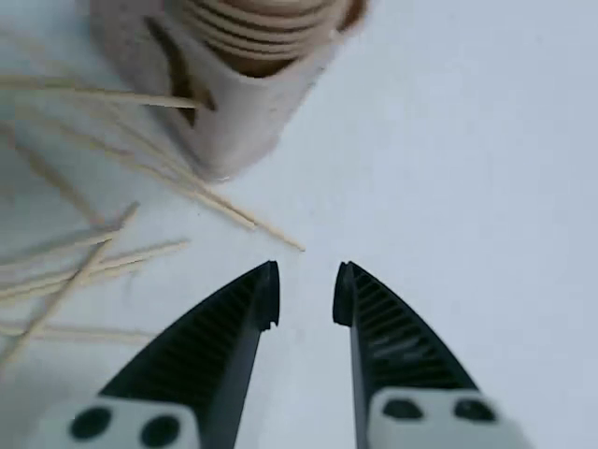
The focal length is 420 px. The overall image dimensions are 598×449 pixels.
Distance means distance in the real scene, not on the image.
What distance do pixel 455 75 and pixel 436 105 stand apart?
37 millimetres

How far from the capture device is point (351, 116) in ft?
1.130

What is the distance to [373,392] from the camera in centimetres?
8.4

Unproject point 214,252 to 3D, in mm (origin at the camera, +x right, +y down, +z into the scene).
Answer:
(-65, 19, 295)

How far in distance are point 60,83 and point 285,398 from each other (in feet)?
0.858

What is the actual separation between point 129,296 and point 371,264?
0.577 ft

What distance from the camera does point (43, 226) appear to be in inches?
10.40

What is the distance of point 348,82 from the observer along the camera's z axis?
0.348 metres

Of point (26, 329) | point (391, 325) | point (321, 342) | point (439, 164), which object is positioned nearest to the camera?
point (391, 325)

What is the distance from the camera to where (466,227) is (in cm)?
36.2

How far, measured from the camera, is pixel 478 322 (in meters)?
0.352

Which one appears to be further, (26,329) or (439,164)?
(439,164)

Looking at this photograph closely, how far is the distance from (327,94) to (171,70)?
0.166 m

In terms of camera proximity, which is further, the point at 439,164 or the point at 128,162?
the point at 439,164

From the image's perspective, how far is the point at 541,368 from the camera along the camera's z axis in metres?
0.363

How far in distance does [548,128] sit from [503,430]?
1.336 ft

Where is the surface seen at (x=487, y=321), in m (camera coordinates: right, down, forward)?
(0.151, 0.081, 0.354)

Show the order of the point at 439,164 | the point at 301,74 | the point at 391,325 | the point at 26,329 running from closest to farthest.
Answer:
the point at 391,325, the point at 301,74, the point at 26,329, the point at 439,164

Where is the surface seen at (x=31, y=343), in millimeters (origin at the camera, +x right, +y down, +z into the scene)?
(-165, 71, 252)

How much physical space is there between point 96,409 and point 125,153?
0.791ft

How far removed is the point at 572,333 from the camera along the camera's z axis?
0.378m

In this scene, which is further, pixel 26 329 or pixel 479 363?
pixel 479 363

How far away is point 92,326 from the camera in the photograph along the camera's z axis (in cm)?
26.4
